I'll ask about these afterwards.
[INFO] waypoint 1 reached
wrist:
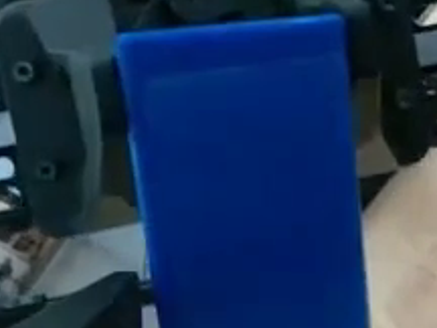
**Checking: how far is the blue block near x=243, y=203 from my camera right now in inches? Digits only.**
4.3

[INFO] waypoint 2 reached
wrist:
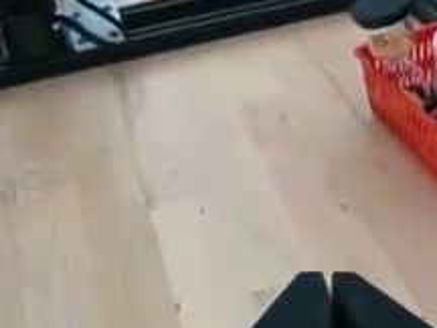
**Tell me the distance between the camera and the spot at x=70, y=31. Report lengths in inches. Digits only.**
25.5

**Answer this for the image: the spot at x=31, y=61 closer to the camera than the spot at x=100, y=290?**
No.

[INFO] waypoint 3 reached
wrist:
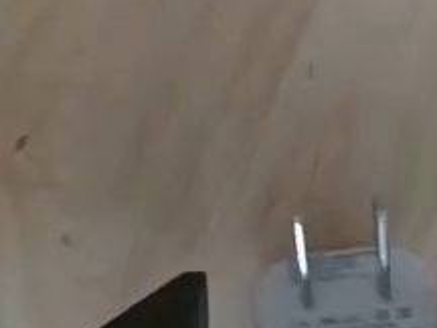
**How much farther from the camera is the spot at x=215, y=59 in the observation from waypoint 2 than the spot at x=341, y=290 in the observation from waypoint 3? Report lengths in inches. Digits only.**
20.6

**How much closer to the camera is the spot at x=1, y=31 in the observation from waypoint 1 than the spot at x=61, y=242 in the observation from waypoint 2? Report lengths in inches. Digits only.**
12.0

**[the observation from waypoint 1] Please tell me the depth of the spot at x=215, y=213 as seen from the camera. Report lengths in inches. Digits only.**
4.3

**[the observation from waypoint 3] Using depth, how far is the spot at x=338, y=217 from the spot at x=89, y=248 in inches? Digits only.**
1.8

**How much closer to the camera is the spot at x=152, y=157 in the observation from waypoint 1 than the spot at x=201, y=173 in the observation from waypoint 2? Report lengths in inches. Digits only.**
15.8

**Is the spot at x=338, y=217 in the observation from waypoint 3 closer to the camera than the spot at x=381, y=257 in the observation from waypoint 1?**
Yes.

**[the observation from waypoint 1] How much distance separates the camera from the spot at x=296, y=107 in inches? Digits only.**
4.1

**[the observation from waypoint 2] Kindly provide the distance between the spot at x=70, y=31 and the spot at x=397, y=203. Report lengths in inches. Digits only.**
14.3

